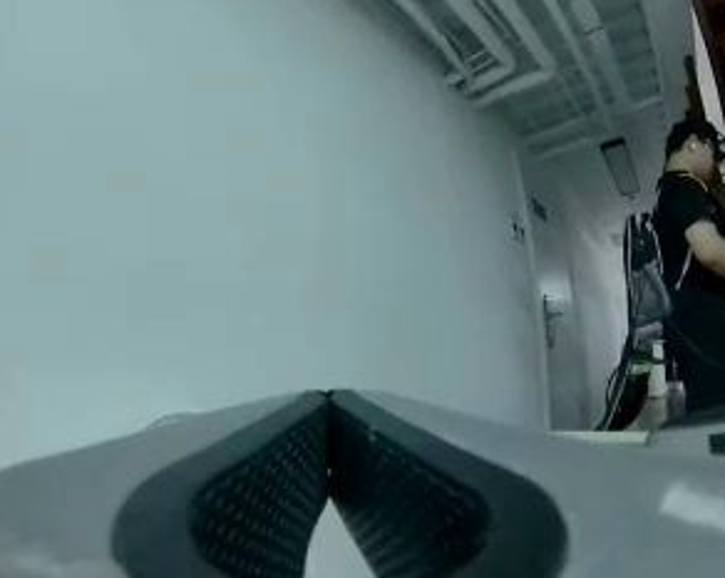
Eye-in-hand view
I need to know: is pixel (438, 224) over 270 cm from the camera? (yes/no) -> No.
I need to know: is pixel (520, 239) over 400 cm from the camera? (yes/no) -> No.
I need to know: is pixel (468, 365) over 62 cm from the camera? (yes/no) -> Yes.
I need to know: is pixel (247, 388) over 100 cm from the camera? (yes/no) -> No.
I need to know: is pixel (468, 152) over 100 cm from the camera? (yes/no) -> Yes.
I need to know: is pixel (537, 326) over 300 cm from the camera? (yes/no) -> No.
